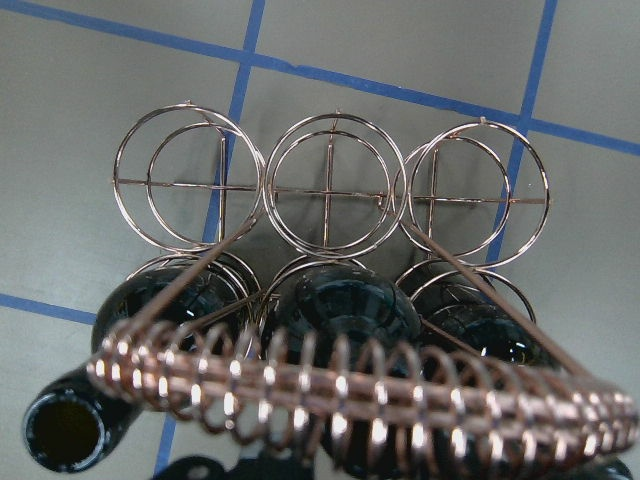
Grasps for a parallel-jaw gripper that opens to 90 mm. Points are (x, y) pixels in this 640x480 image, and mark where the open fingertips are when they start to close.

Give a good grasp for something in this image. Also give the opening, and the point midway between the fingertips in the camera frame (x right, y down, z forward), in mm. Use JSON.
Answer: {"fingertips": [[510, 156], [536, 134]], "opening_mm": 28, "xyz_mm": [164, -76, 382]}

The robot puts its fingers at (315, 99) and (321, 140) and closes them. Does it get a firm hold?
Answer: Yes

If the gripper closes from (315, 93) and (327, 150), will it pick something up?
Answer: Yes

